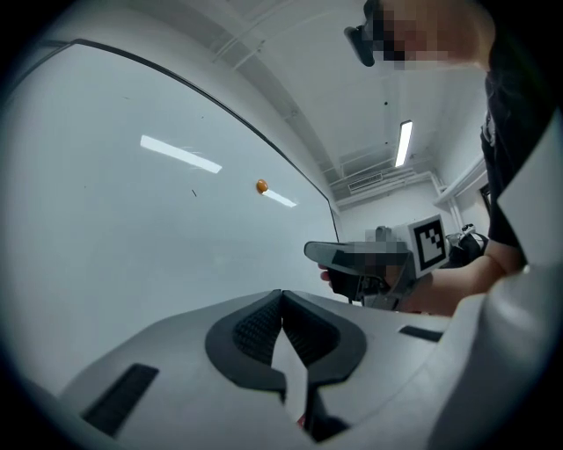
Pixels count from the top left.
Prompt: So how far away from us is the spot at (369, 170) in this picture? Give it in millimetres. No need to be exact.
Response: 3086mm

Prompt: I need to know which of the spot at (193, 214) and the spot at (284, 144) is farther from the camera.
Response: the spot at (284, 144)

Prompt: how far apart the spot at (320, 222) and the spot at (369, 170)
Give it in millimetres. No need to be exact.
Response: 3689mm

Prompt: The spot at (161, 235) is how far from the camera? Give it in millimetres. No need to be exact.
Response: 118mm

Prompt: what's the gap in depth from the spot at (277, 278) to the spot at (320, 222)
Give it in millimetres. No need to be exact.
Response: 323mm

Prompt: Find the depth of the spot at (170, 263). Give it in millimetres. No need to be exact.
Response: 118mm

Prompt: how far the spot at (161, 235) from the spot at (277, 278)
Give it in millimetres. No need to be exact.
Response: 210mm

